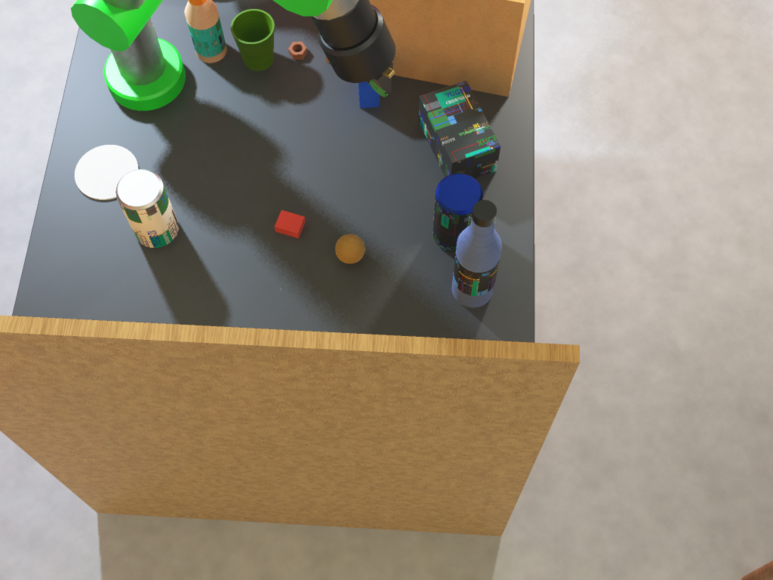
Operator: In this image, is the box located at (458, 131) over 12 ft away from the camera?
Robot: no
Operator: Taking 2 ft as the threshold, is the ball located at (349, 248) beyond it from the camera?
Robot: yes
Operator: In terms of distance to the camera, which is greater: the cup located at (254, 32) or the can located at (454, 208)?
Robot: I think the cup.
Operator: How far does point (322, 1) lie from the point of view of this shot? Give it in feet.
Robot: About 3.7 ft from the camera.
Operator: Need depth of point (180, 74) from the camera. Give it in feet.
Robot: 5.3 ft from the camera.
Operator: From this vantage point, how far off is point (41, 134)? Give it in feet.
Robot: Roughly 7.6 ft from the viewpoint.
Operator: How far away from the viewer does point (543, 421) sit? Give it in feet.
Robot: The depth is 4.2 ft.
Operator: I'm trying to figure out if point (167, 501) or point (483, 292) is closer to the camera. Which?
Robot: It's point (483, 292).
